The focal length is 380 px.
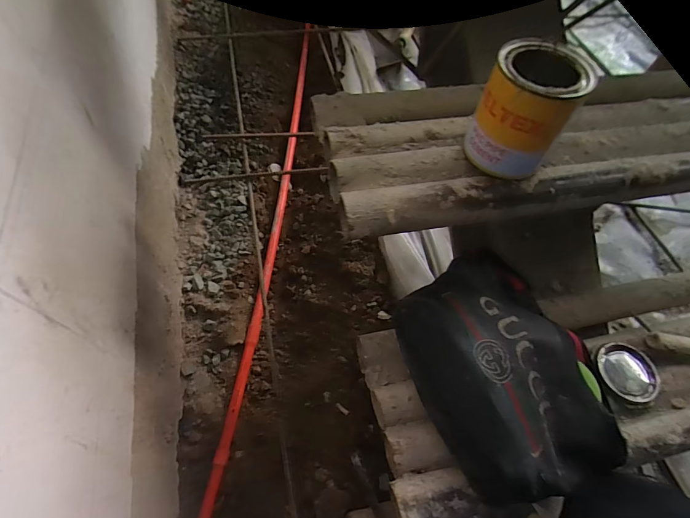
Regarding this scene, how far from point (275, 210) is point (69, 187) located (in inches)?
21.31

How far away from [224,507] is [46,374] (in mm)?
430

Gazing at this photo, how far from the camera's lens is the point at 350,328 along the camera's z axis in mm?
723

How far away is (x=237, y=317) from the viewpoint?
0.787m

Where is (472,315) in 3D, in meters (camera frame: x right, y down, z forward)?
(0.135, 0.060, 0.397)

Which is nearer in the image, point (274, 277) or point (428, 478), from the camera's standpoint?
point (428, 478)

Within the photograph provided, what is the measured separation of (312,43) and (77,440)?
1306mm

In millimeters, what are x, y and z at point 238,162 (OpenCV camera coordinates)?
(-282, -256, 1000)

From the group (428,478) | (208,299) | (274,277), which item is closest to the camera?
(428,478)

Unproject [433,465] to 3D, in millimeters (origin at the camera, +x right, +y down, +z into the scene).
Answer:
(95, 221, 403)

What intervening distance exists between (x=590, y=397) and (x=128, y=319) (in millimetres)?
566

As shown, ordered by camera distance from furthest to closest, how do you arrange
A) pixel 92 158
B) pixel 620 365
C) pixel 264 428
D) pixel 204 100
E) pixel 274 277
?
pixel 204 100, pixel 274 277, pixel 264 428, pixel 92 158, pixel 620 365

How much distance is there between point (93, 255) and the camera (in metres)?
0.451

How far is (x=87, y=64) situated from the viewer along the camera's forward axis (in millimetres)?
533

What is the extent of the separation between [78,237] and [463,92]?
0.487m

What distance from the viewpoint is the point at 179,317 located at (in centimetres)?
73.9

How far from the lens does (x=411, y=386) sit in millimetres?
430

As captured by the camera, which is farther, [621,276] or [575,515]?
[621,276]

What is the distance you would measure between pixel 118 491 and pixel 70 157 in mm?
387

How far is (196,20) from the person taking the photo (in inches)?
51.57

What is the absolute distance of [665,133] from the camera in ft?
1.489

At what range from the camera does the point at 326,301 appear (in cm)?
78.0
